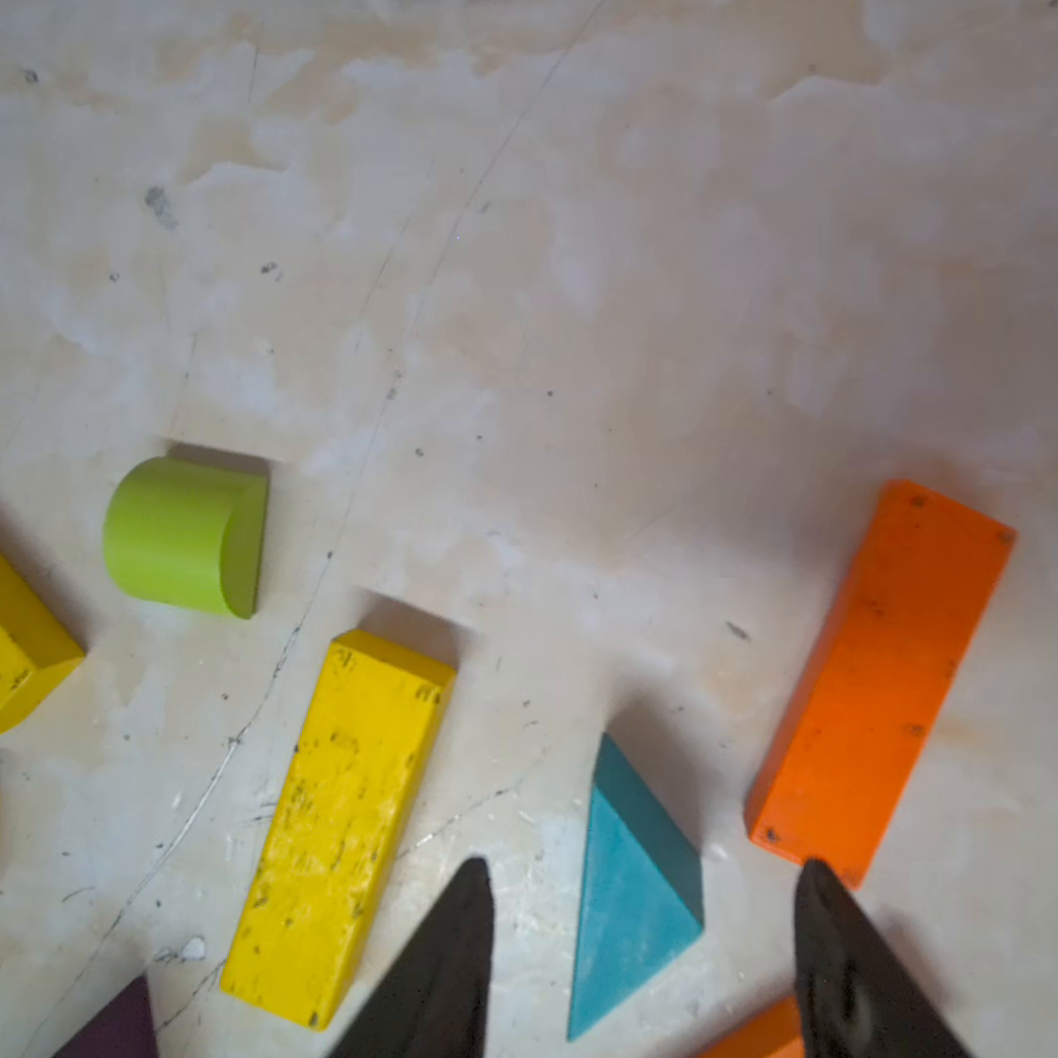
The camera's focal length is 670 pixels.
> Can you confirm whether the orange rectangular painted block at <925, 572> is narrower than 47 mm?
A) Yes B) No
A
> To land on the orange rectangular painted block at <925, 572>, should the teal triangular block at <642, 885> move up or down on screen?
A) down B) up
B
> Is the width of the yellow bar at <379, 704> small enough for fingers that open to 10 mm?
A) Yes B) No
B
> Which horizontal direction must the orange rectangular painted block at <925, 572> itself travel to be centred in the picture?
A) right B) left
B
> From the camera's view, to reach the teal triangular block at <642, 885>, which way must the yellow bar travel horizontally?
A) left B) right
B
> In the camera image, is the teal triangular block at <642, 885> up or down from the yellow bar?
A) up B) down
B
